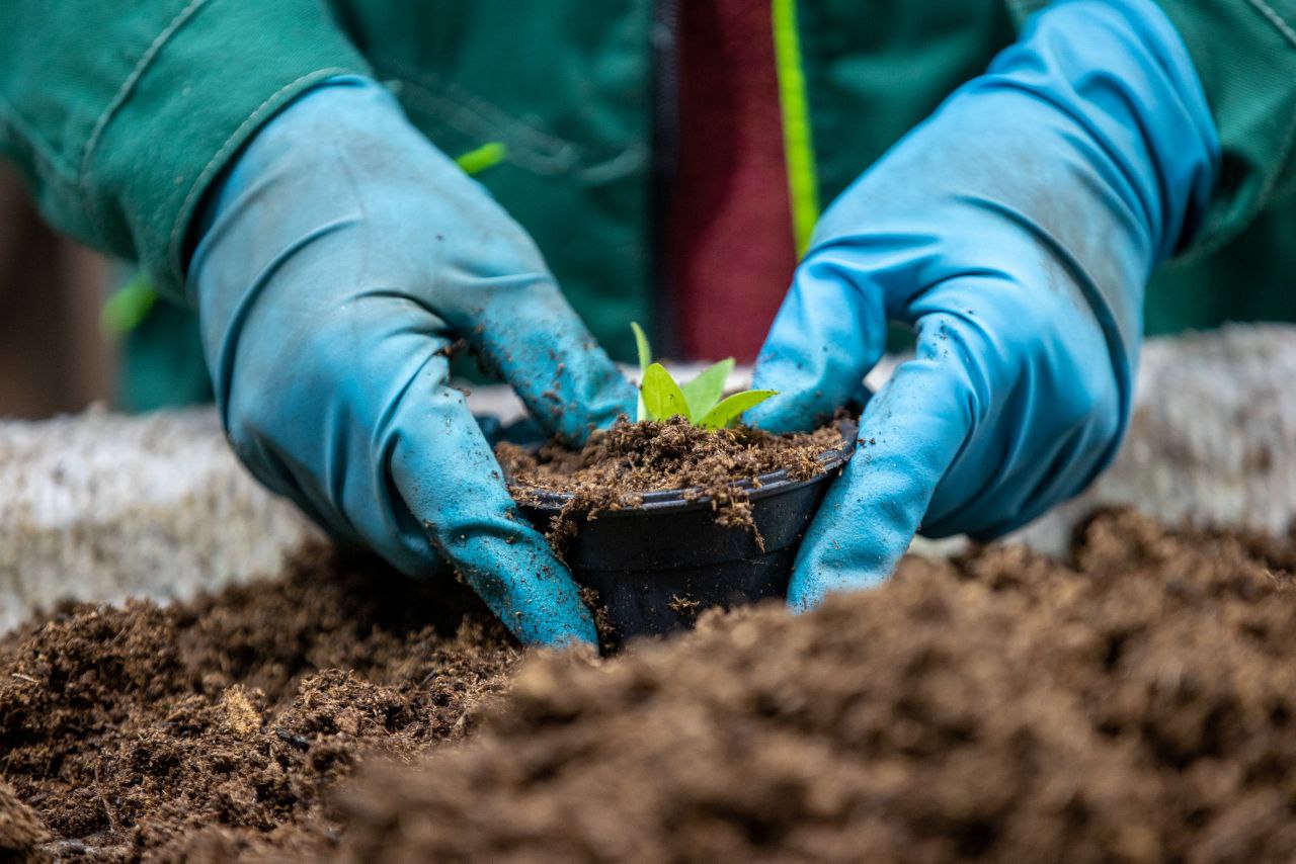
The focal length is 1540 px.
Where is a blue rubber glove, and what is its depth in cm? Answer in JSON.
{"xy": [379, 338], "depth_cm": 43.8}
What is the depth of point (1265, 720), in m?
0.305
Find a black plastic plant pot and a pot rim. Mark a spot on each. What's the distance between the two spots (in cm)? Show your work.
Black plastic plant pot: pixel (689, 549), depth ≈ 39.1 cm
Pot rim: pixel (705, 500), depth ≈ 38.2 cm
Gap in the image plane ≈ 1.3 cm
Depth gap = 39.1 - 38.2 = 0.9 cm
Straight-line distance = sqrt(gap in the image plane^2 + depth gap^2) = sqrt(1.3^2 + 0.9^2) = 1.6 cm
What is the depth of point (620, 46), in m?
0.579
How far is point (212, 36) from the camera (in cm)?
49.4
